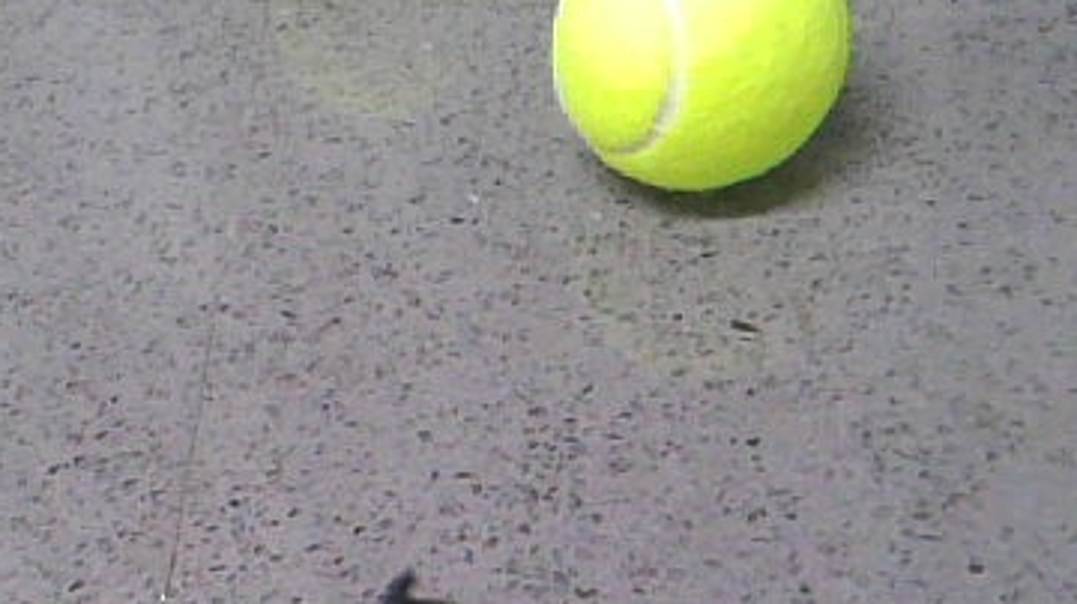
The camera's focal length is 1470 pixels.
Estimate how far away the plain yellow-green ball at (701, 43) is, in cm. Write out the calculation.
Actual span ≈ 6.6 cm
Opposite edges: (554, 43), (851, 43)
Apparent span = 851 - 554 = 297 px
Distance from the camera = focal length · actual span / apparent span = 1470 · 6.6 / 297 = 32.7 cm
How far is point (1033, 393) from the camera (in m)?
0.298
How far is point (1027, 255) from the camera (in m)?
0.326
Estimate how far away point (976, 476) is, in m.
0.286
